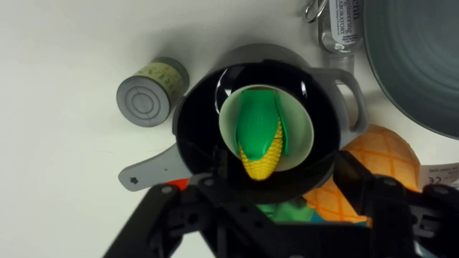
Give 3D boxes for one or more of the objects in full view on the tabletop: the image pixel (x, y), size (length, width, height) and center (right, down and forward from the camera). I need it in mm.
- tin can: [146, 98], [45, 41, 64], [-63, -37, 233] mm

